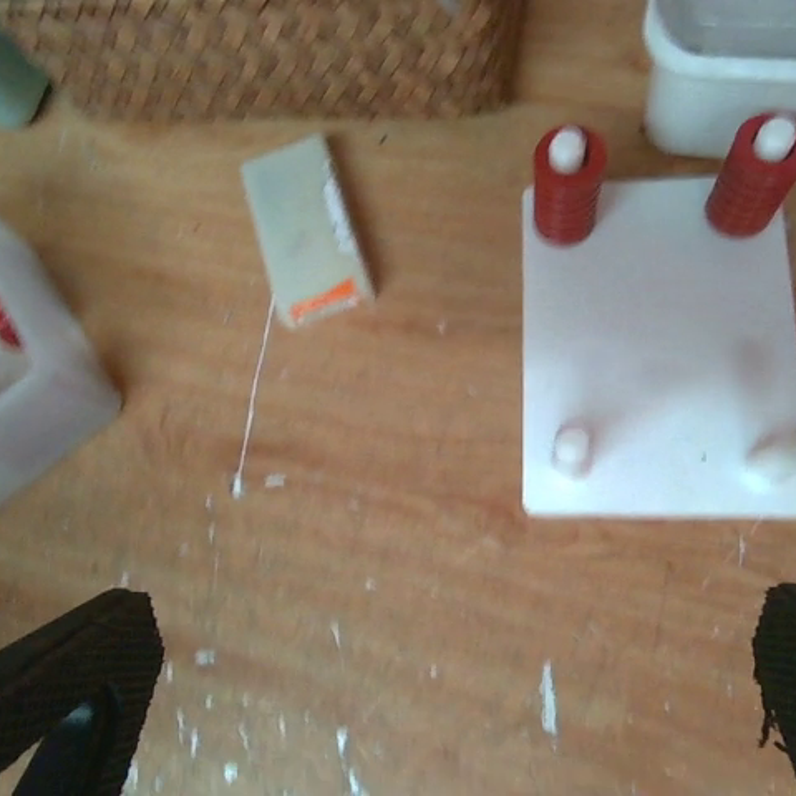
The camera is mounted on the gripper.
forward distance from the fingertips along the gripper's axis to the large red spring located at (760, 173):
0.195 m
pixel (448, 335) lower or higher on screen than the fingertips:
higher
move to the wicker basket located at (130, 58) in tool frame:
0.171 m to the left, 0.079 m up and 0.297 m forward
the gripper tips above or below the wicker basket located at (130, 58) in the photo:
below
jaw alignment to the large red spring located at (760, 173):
0.117 m to the right and 0.037 m up
